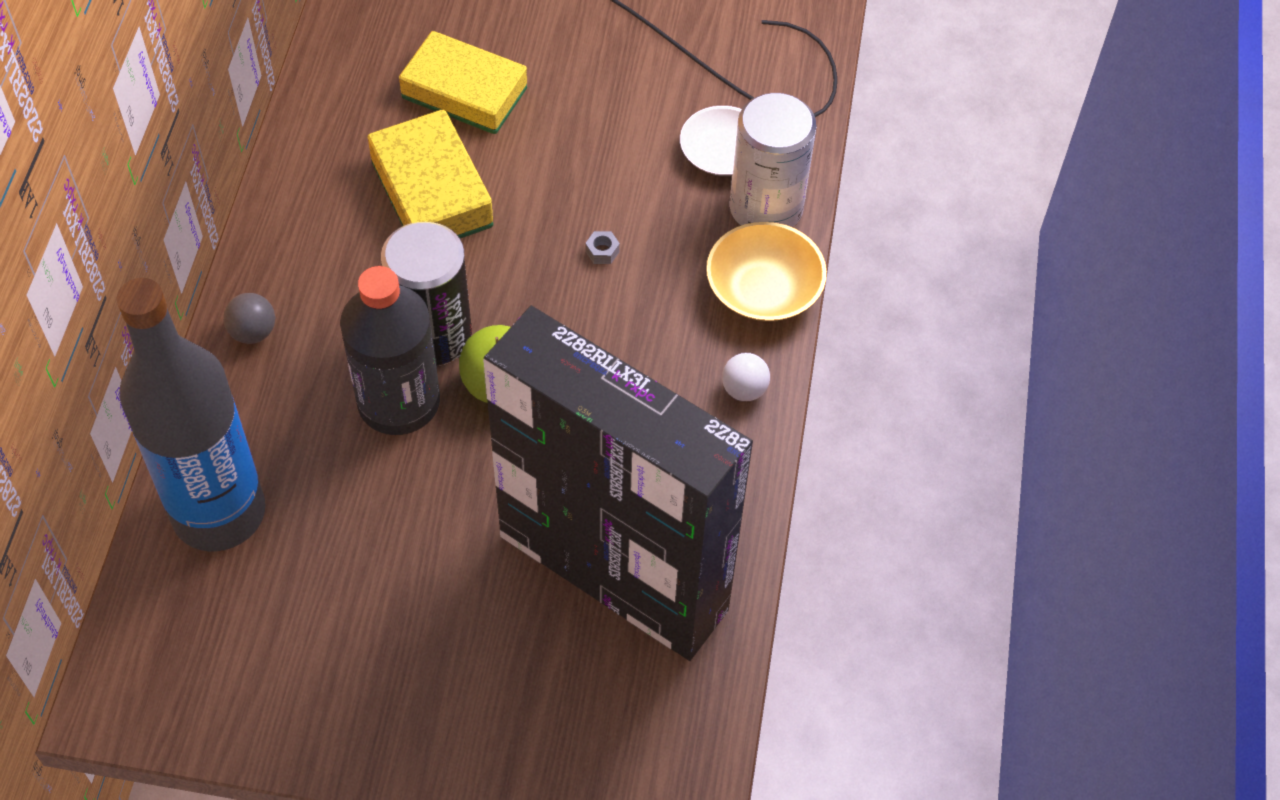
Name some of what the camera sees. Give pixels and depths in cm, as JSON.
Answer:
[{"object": "sponge", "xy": [463, 82], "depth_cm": 169.6}, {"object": "box", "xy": [615, 480], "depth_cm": 127.7}]

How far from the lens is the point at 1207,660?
1347mm

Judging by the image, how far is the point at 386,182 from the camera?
64.67 inches

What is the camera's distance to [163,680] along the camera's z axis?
4.658 feet

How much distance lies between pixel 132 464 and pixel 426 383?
2.209ft

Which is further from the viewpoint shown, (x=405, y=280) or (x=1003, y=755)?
(x=1003, y=755)

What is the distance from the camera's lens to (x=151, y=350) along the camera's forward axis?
126.9 centimetres

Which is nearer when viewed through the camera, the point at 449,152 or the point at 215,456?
the point at 215,456

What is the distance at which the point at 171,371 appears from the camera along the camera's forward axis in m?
1.292

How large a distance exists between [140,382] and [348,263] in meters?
0.357

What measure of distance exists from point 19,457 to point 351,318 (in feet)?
1.557

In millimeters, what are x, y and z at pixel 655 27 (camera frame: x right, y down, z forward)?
(15, -354, 1770)

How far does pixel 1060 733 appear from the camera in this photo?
1888mm

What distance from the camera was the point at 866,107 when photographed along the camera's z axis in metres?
2.791

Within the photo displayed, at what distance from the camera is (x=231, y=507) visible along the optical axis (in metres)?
1.433

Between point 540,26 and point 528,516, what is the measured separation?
22.33 inches

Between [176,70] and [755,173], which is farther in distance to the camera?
[176,70]

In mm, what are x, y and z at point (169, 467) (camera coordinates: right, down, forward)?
(-344, 49, 1363)
